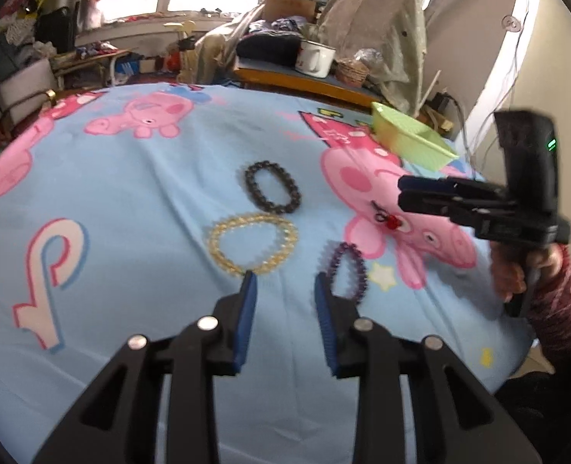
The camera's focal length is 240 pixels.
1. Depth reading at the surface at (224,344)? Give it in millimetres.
~72 millimeters
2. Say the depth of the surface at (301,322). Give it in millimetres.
~147 millimeters
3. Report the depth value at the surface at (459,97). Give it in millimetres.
~530 millimeters
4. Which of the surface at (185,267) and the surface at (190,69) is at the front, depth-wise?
The surface at (185,267)
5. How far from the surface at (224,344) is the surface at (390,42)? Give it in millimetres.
~721 millimeters
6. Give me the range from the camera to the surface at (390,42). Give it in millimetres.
~436 millimeters
